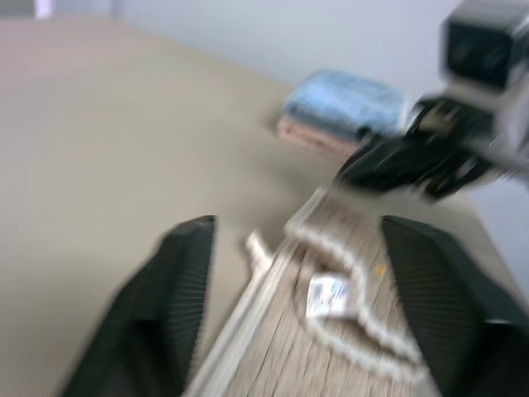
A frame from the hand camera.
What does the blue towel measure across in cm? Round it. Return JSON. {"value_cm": 8}
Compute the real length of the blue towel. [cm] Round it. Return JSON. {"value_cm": 14}
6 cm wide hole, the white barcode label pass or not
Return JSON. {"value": true}
